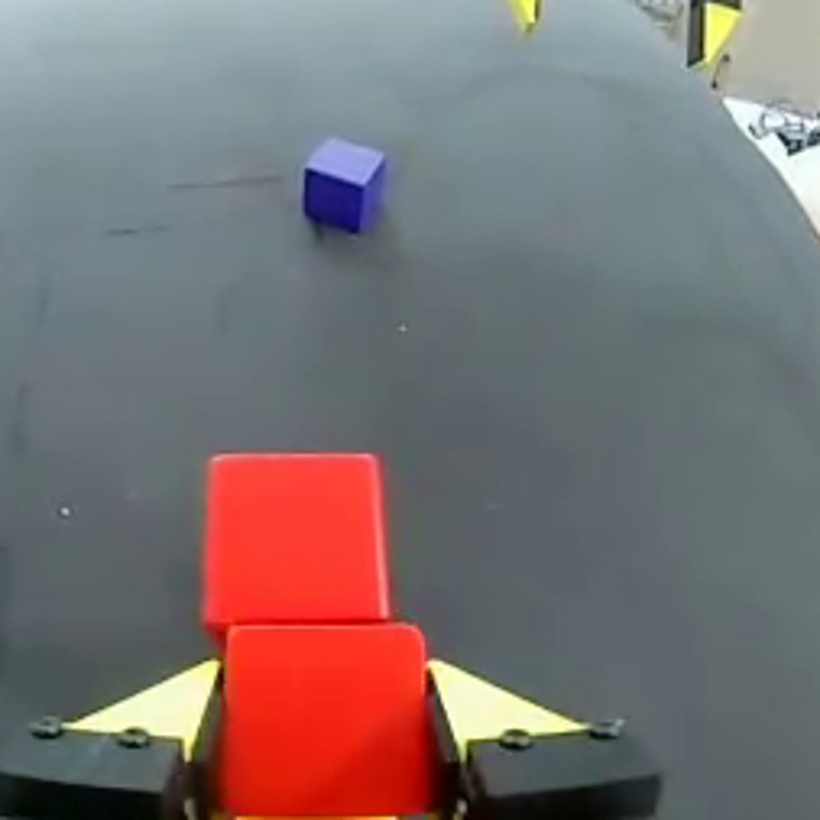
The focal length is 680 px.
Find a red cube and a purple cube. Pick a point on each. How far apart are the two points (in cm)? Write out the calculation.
Red cube: pixel (296, 520), depth ≈ 11.5 cm
Purple cube: pixel (345, 173), depth ≈ 30.3 cm
Difference across the image ≈ 13.0 cm
Depth difference = 30.3 - 11.5 = 18.8 cm
Straight-line distance = √(difference across the image² + depth difference²) = √(13.0² + 18.8²) = 22.9 cm
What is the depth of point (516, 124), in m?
0.391
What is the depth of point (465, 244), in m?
0.326
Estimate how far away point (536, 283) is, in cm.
31.4
